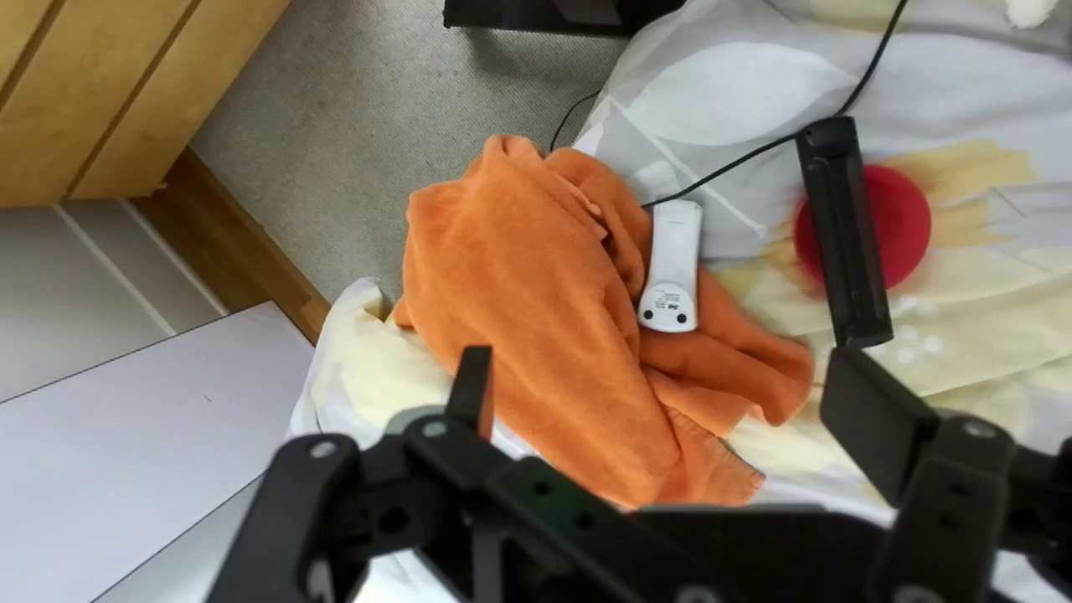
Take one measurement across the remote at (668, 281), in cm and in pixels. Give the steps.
Physical span ≈ 13.2 cm
Edge pixels: (667, 332), (672, 199)
Span in pixels = sqrt((672 - 667)^2 + (332 - 199)^2) = 133 px
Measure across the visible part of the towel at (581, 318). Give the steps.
Physical span ≈ 52.5 cm
Edge pixels: (434, 184), (761, 483)
Span in pixels = sqrt((761 - 434)^2 + (483 - 184)^2) = 443 px
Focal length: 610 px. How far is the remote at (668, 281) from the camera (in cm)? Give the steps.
Depth = focal length * physical span / span in pixels = 610 * 13.2 / 133 = 60.5 cm
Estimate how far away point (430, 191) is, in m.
0.76
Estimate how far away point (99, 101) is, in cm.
118.5
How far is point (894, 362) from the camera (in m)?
0.61
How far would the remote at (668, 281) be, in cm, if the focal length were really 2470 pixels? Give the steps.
Depth = focal length * physical span / span in pixels = 2470 * 13.2 / 133 = 245.1 cm
